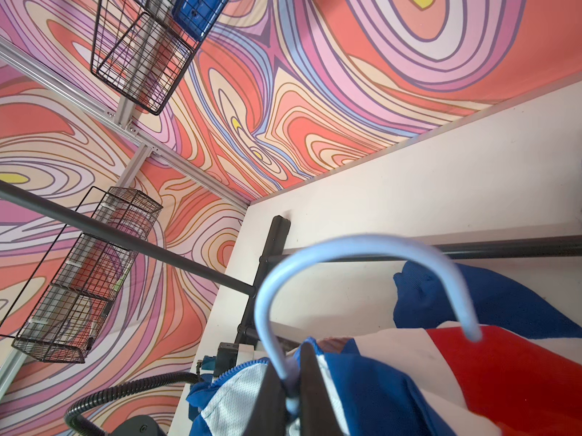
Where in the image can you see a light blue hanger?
(355, 245)

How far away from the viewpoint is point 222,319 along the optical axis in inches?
27.46

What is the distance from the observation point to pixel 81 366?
0.617m

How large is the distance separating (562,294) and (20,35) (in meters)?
1.077

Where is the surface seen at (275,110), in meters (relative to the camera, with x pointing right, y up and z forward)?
(-0.037, 0.230, 0.564)

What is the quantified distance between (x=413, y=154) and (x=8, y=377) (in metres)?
0.932

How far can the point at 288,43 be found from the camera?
432mm

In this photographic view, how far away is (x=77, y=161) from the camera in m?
0.675

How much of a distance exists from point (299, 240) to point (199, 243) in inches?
16.38

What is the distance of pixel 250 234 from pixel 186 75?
44.4 cm

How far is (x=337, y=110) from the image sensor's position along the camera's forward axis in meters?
0.512

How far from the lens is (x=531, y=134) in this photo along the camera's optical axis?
329 mm

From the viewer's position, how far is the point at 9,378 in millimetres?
523

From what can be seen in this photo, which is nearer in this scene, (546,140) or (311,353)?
(311,353)

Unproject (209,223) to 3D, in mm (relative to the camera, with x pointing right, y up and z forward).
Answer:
(-292, -18, 881)

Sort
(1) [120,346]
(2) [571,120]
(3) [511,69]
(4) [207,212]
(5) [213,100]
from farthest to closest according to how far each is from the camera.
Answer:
(4) [207,212], (1) [120,346], (5) [213,100], (3) [511,69], (2) [571,120]

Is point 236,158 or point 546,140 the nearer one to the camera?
point 546,140

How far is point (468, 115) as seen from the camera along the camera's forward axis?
0.430 metres
